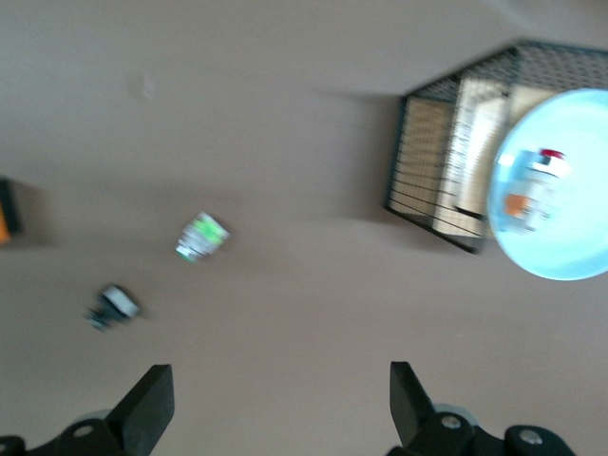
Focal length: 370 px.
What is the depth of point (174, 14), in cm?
45.1
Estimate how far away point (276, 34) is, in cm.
46.6
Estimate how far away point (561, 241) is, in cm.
38.3
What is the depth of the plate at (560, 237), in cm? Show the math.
Real size ~ 17.3 cm
Edges: (547, 100), (547, 278)
Size in the image = 278 - 100 = 178 px
Depth = focal length * real size / size in the image = 370 * 17.3 / 178 = 36.0 cm
